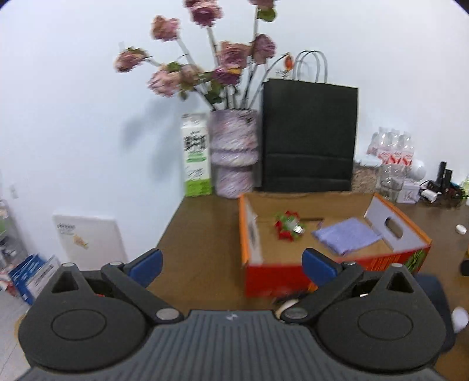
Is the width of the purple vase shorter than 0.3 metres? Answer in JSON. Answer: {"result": true}
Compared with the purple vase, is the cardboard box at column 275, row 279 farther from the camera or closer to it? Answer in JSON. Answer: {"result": "closer"}
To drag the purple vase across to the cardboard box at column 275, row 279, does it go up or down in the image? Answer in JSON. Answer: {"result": "down"}
